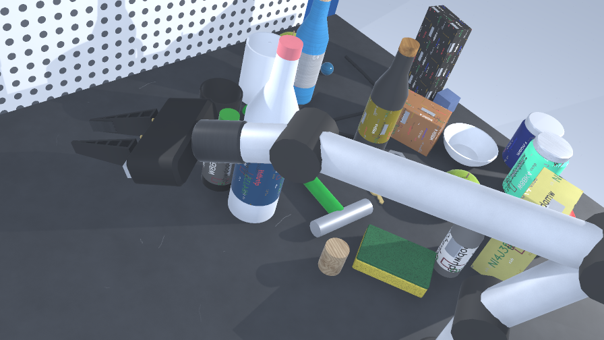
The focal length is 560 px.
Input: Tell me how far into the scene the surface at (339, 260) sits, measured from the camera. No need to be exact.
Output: It's about 80 centimeters away.
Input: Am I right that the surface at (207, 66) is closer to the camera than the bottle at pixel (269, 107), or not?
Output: no
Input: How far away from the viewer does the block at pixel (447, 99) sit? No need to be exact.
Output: Depth: 116 centimeters.
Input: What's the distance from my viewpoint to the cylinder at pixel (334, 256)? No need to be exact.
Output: 80 centimeters from the camera.
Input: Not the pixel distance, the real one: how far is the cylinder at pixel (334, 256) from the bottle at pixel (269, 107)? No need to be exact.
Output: My estimate is 23 centimeters.
